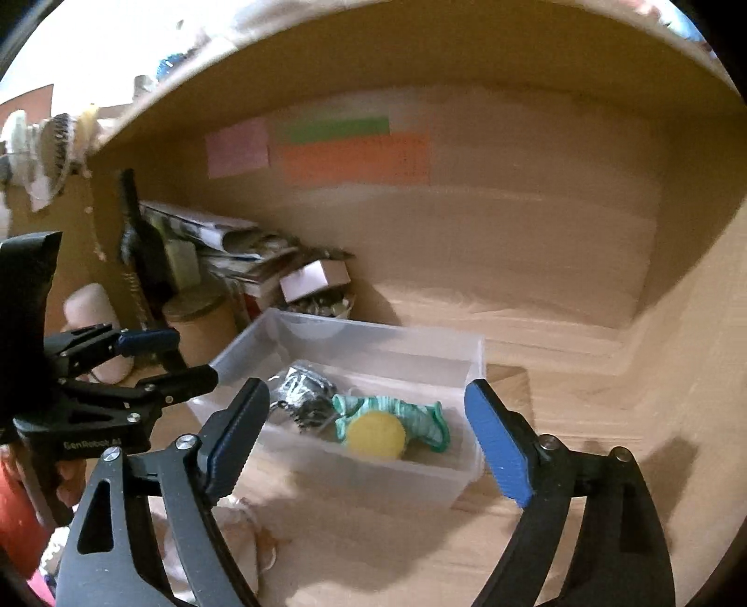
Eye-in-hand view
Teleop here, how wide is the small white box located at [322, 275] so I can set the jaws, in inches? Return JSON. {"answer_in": 1.4}
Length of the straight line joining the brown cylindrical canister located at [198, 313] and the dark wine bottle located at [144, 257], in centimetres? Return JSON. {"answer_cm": 11.1}
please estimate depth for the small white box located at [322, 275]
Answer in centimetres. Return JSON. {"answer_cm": 35.2}
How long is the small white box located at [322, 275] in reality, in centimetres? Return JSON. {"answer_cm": 9.3}
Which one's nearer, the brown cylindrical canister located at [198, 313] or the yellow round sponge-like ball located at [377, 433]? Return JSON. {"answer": "yellow round sponge-like ball"}
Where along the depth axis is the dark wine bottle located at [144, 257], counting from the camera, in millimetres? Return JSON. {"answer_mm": 272}
